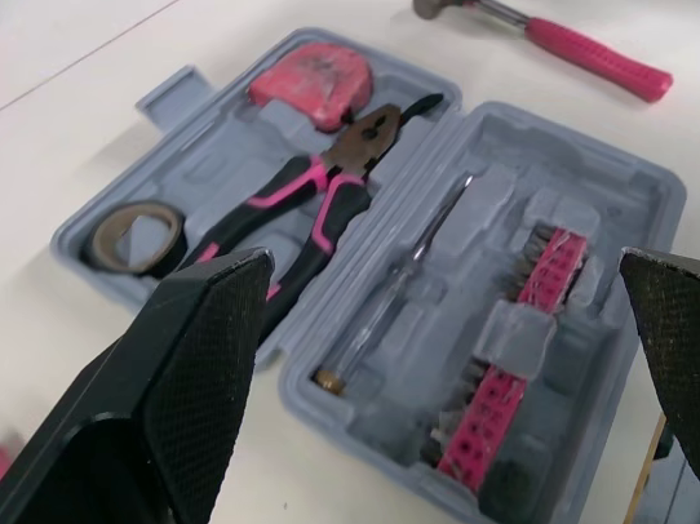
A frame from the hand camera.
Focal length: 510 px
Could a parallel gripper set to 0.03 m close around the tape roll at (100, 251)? No.
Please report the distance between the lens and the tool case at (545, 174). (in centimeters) Approximately 27.2 cm.
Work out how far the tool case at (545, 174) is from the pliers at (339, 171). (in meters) Approximately 0.110 m.
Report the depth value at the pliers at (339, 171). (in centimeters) Approximately 26.6 cm.
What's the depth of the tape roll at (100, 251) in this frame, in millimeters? Approximately 237 mm.
